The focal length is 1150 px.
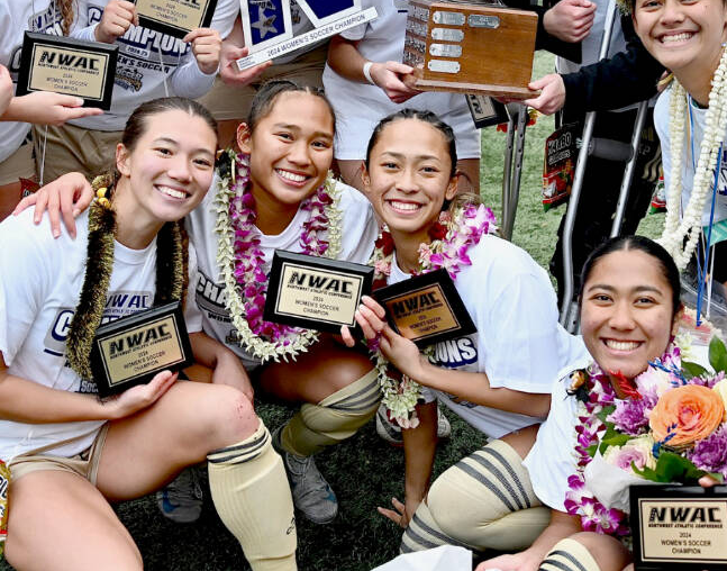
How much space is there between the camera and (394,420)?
3.65 meters

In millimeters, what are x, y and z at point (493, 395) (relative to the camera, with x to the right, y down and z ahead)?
(339, 285, 3025)

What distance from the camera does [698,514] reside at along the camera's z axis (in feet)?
7.38

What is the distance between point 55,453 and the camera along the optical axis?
9.50 feet

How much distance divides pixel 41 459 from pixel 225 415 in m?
0.50

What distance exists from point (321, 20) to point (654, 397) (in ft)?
5.78

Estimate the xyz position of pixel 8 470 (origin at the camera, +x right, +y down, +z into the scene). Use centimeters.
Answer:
(-87, 45, 279)

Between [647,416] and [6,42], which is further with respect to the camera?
[6,42]

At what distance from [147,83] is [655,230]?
3.34 metres

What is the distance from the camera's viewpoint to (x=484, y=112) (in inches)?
145

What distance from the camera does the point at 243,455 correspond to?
2.78 meters

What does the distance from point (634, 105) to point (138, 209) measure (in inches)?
63.5

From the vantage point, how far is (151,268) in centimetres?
298

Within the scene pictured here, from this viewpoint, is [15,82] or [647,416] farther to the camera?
[15,82]

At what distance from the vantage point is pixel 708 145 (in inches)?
108

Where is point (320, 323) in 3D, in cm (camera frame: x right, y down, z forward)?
(-11, 10, 299)

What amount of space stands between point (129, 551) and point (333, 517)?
2.86 ft

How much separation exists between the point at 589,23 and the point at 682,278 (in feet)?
3.01

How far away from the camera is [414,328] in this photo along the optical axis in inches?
121

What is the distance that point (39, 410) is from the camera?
9.06 feet
